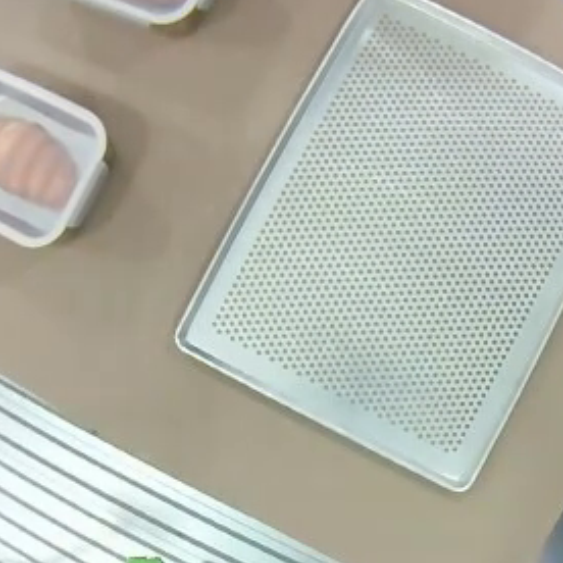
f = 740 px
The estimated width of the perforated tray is 12 in.
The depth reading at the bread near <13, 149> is 24 in.
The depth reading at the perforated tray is 27 in.
